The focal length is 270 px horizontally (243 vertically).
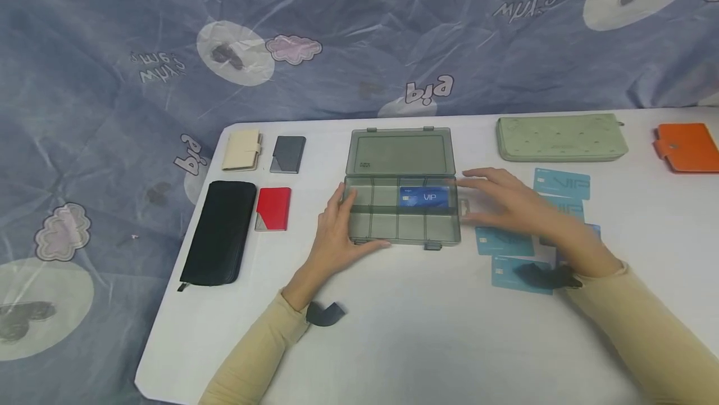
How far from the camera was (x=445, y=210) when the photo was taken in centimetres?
47.0

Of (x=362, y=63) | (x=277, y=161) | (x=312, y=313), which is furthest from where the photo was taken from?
(x=277, y=161)

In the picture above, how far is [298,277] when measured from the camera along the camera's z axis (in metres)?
0.419

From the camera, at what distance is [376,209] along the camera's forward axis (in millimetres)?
492

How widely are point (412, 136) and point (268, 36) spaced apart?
319 mm

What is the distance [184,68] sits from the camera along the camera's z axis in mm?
503

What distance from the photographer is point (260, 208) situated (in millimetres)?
525

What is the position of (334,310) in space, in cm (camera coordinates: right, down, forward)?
(-2.8, 18.7, 41.4)

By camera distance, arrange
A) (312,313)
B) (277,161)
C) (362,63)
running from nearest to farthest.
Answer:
(312,313) < (362,63) < (277,161)

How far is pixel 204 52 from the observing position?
0.462 meters

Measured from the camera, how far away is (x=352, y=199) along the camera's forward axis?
1.477ft

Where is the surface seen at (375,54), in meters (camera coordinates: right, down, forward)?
(0.040, -0.283, 0.456)

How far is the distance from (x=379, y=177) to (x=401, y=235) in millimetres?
130

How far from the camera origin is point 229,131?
62.0 cm

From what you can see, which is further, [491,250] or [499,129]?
[499,129]

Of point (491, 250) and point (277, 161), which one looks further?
point (277, 161)

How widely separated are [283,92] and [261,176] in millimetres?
199

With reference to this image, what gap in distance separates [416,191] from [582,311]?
29.6 centimetres

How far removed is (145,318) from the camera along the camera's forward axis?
0.475 meters

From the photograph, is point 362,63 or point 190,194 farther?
point 190,194

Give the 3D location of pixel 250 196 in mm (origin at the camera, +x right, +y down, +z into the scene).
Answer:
(-203, -13, 532)

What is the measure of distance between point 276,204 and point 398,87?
13.93 inches

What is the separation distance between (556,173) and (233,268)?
602 mm
